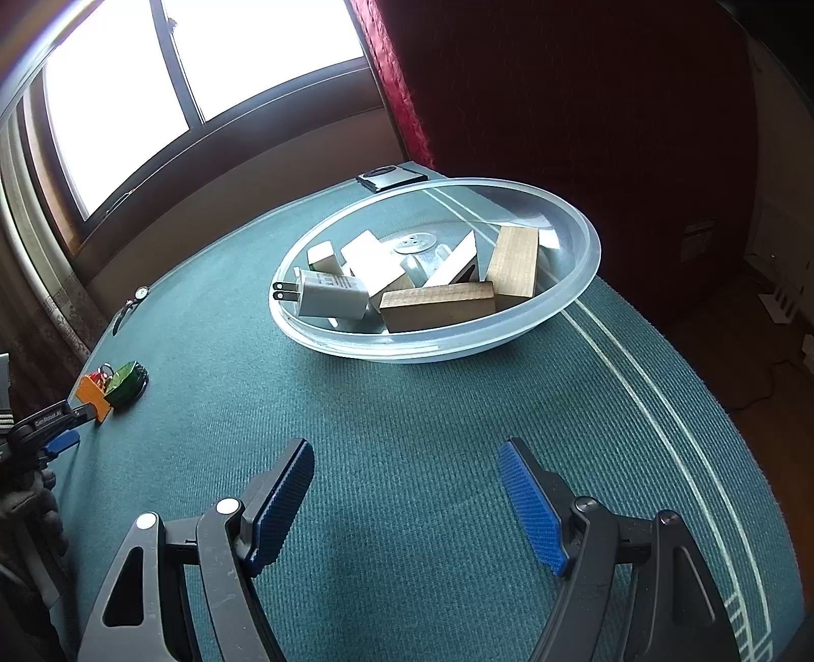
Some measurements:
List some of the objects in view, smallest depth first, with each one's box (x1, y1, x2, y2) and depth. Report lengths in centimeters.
wooden block: [380, 282, 496, 333]; 15.8 cm
wooden block: [424, 231, 479, 287]; 15.8 cm
white power adapter: [272, 268, 369, 320]; 17.4 cm
wooden block: [485, 226, 539, 311]; 18.0 cm
wooden block: [307, 241, 343, 275]; 19.3 cm
wooden block: [341, 231, 414, 310]; 20.0 cm
clear plastic bowl: [269, 178, 600, 363]; 28.6 cm
silver black device: [356, 165, 428, 193]; 42.2 cm

